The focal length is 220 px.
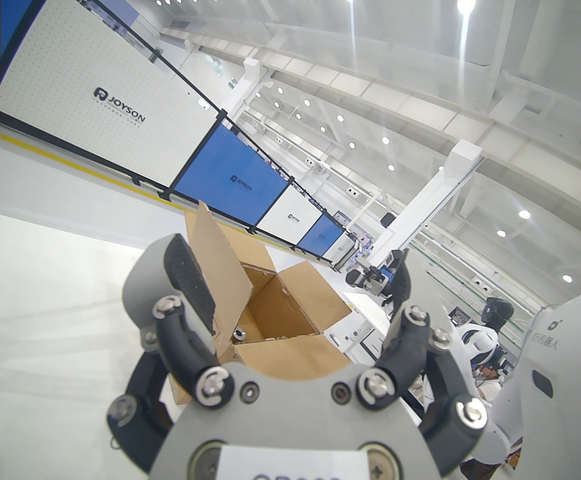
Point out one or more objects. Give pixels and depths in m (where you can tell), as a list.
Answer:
- cylinder (239, 334)
- box (290, 300): 0.636 m

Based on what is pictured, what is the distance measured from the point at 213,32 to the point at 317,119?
5.265m

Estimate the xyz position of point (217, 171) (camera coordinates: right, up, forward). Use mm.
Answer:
(-992, 877, 2713)

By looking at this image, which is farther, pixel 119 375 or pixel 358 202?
pixel 358 202

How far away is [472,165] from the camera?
662.7cm

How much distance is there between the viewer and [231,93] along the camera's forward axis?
770.6 centimetres

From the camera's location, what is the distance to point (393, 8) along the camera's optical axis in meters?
5.551

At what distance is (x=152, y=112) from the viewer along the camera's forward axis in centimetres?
191.4

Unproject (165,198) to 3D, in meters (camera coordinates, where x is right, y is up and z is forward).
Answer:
(-1.508, 0.487, 2.459)

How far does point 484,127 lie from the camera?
662.0 cm

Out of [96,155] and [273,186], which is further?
[273,186]

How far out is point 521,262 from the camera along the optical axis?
795.2 centimetres

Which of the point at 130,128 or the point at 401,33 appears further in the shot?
the point at 401,33

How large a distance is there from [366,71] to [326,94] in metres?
1.730

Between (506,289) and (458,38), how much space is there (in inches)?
342.13

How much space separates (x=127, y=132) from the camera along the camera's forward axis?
1.896 metres

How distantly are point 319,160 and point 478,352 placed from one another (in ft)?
27.623

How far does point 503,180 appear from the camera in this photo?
6841 millimetres
